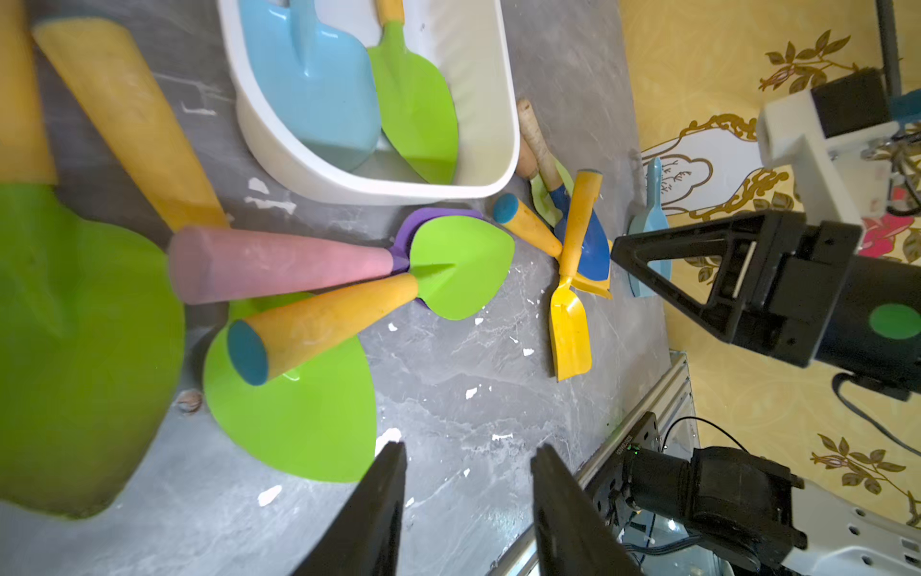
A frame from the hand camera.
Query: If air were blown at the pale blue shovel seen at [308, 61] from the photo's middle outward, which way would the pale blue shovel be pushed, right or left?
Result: left
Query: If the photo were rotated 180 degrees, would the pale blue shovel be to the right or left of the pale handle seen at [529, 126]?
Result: right
